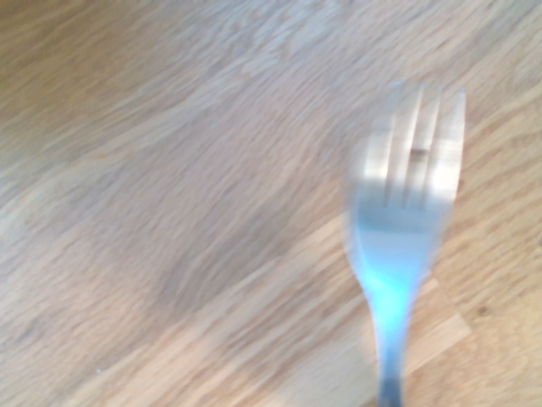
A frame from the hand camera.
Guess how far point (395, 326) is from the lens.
14.8 cm
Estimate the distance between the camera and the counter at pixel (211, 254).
15.0 cm
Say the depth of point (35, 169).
15.3 cm
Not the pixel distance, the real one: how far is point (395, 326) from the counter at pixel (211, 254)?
5.7 cm
